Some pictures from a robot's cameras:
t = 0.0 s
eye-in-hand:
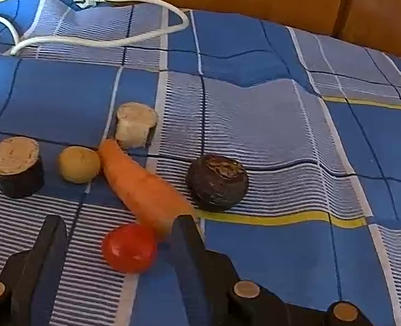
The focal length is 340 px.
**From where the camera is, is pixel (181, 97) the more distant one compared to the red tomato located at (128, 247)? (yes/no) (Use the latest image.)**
Yes

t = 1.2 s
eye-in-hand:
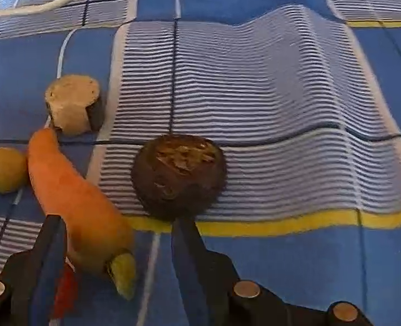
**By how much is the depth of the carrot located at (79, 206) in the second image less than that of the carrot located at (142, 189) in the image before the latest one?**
71 millimetres

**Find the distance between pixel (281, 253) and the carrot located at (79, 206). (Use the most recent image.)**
88 millimetres

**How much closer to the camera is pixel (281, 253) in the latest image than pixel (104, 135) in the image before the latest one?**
120 millimetres

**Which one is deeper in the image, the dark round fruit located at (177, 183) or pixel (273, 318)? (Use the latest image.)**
The dark round fruit located at (177, 183)

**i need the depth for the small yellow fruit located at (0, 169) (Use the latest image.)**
154 millimetres

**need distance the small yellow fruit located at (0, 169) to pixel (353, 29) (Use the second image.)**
254 millimetres

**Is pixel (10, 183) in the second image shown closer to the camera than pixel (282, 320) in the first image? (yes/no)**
No

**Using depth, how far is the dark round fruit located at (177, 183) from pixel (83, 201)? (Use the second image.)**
40 millimetres

